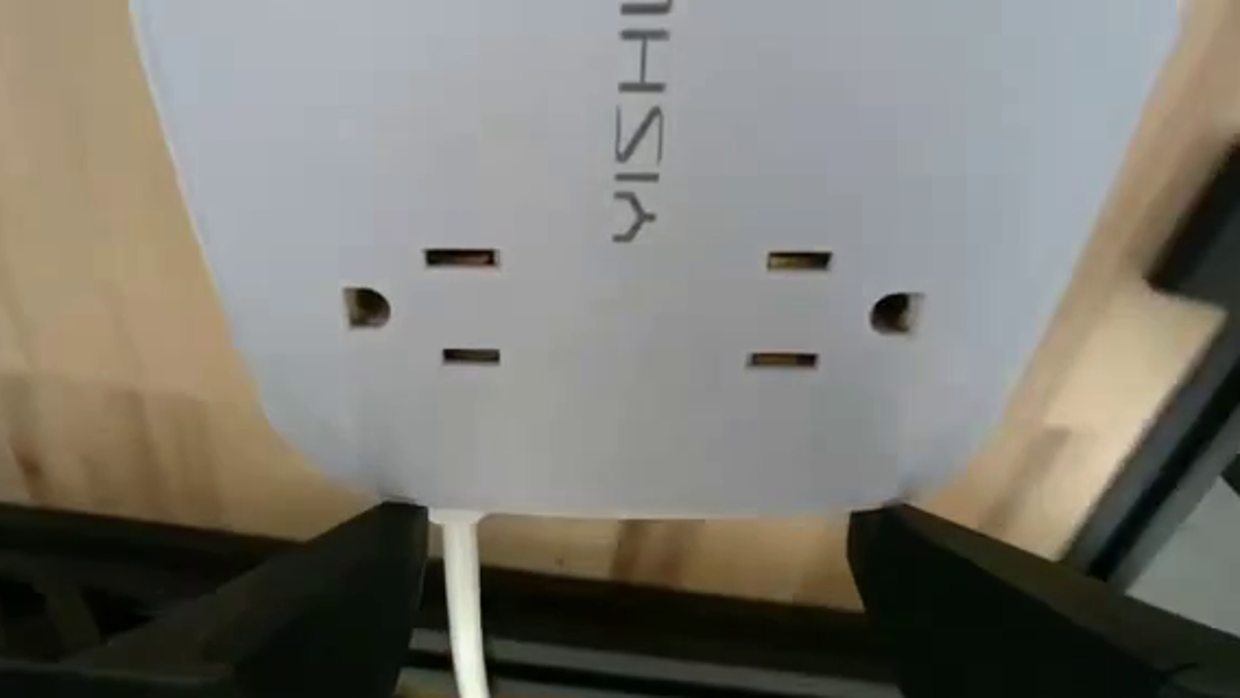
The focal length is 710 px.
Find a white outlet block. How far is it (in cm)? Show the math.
Position in the image: (682, 173)
Edge pixels: (208, 258), (1077, 258)
Size in pixels = 1077 − 208 = 869 px
Physical size ≈ 9.4 cm
Distance = focal length × physical size ÷ size in pixels = 710 × 9.4 ÷ 869 = 7.7 cm
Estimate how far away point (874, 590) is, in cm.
9.8
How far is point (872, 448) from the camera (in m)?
0.09
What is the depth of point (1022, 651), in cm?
7.2
